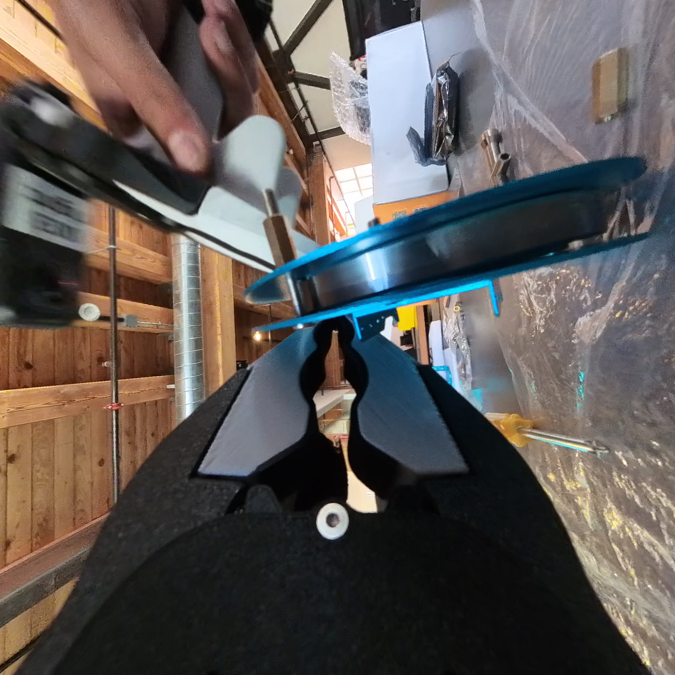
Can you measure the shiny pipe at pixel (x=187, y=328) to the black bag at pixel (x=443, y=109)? 292.3 cm
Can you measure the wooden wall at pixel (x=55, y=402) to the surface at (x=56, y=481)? 69.9 cm
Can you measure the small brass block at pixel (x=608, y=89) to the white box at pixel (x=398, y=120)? 35.5 cm
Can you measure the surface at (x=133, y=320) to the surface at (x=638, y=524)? 301.9 cm
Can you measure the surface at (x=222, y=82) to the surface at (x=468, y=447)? 19.4 cm
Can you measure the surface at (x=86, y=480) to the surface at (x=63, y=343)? 114.7 cm
